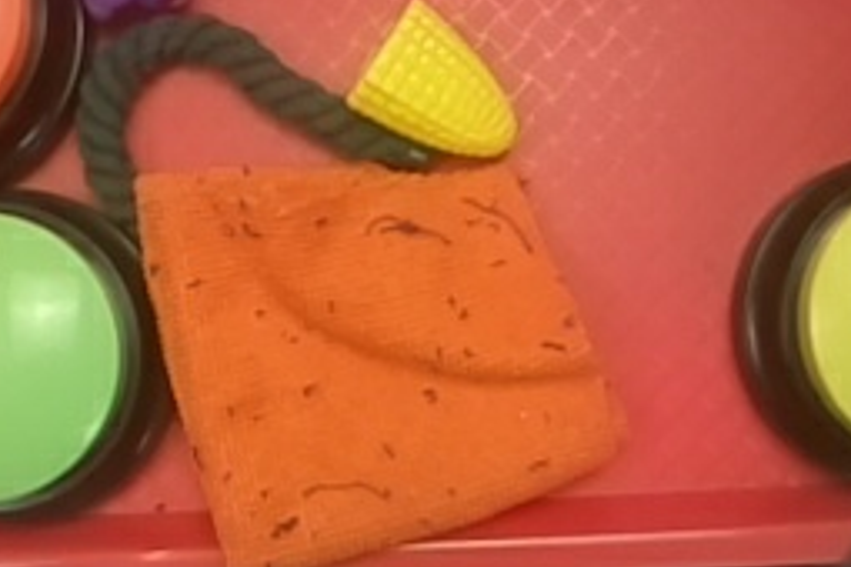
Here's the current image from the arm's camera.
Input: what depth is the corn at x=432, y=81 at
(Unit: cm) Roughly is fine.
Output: Estimated at 27 centimeters.
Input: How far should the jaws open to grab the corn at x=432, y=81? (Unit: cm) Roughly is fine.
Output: It's about 3 centimeters across.
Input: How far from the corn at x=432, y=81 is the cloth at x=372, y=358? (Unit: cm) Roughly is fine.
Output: I get 7 centimeters.
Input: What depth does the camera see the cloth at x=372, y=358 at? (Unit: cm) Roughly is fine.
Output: It's about 27 centimeters away.
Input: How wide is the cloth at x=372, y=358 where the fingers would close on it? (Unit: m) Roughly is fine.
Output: roughly 0.10 meters
